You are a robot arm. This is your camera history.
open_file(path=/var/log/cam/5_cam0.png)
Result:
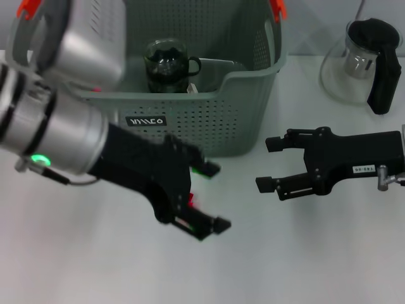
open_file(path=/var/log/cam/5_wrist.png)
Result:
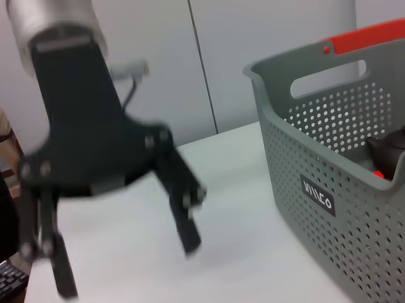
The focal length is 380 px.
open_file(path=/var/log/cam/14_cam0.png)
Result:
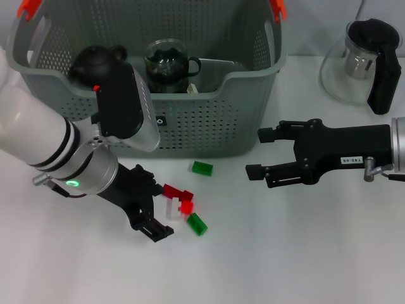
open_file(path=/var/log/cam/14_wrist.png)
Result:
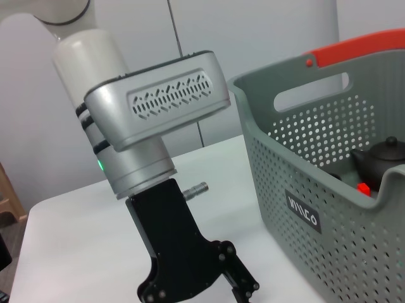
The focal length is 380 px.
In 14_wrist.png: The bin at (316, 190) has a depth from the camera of 301 mm.
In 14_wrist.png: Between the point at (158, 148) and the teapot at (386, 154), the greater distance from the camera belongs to the teapot at (386, 154).
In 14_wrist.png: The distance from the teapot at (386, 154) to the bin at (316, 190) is 243 mm.
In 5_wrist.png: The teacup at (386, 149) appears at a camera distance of 504 mm.
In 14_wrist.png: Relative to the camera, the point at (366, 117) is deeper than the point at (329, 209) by 241 mm.
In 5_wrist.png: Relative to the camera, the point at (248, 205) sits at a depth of 534 mm.
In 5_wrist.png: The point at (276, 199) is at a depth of 492 mm.
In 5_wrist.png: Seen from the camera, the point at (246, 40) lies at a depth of 782 mm.
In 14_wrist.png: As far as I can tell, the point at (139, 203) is 302 mm from the camera.
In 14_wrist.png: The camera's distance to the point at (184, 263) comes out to 309 mm.
